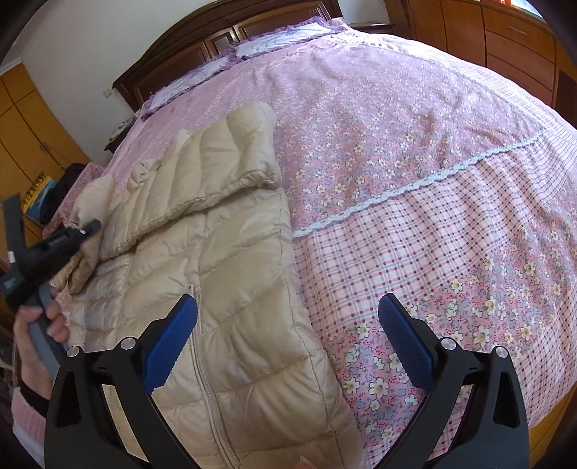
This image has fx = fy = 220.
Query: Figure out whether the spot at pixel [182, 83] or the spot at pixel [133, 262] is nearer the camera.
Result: The spot at pixel [133, 262] is closest.
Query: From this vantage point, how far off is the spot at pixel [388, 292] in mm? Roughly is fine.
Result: The camera is 131 mm from the spot at pixel [388, 292].
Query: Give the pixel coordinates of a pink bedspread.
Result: [414, 151]
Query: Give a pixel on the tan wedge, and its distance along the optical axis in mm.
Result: I can't tell, because I don't see any tan wedge.
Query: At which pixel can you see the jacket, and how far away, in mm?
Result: [231, 296], 147 mm
